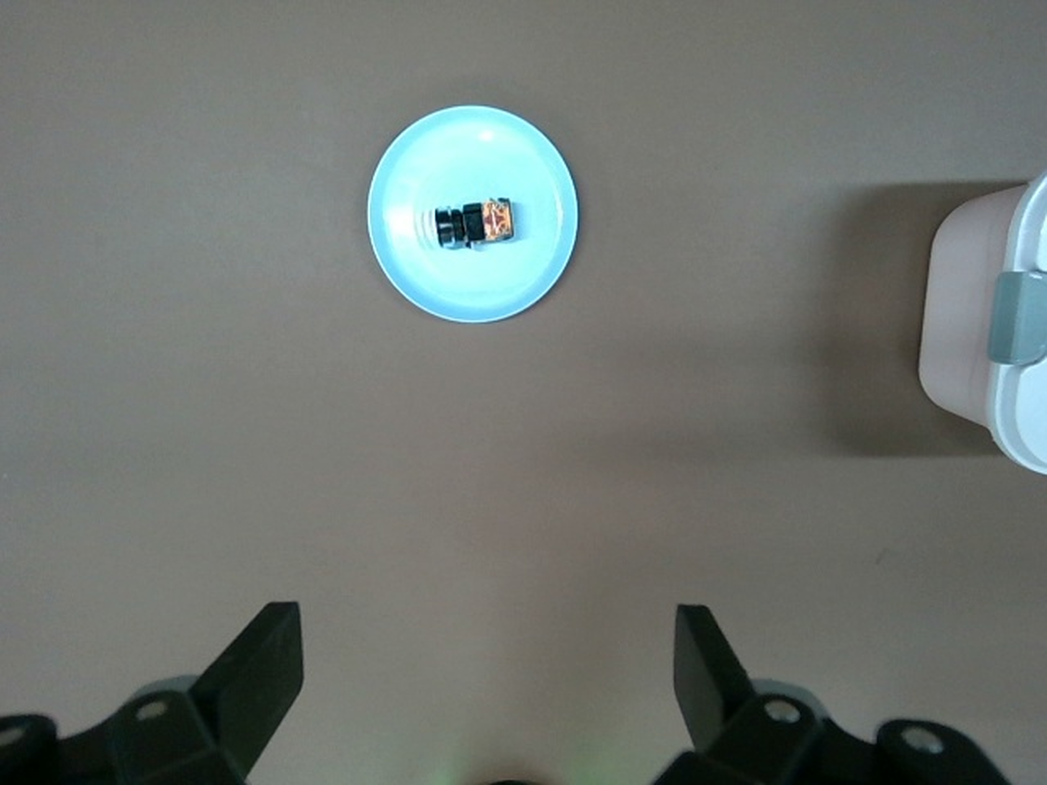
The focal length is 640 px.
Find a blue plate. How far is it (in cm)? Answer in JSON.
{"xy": [460, 156], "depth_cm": 56.2}
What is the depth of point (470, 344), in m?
0.603
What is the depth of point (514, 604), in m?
0.656
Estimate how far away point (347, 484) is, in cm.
63.1
